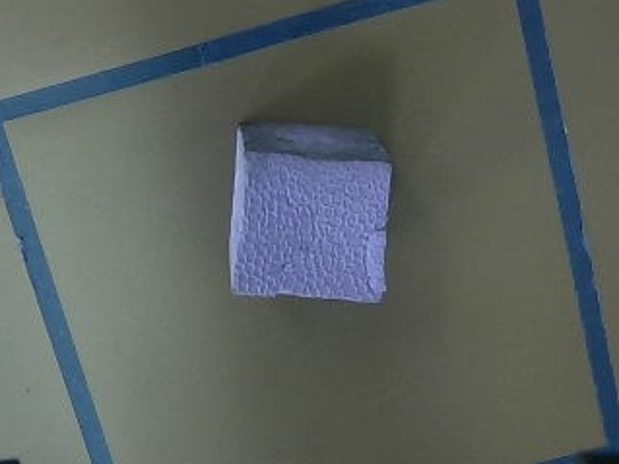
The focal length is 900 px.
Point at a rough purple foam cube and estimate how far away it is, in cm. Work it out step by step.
Position in the image: (307, 237)
Edge pixels: (233, 208), (386, 216)
Apparent span = √((386 - 233)² + (216 - 208)²) = 153 px
Actual span ≈ 5.8 cm
Distance from the camera = focal length · actual span / apparent span = 900 · 5.8 / 153 = 34.1 cm
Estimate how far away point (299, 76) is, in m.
0.390
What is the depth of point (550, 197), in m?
0.402
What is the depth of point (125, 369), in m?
0.416
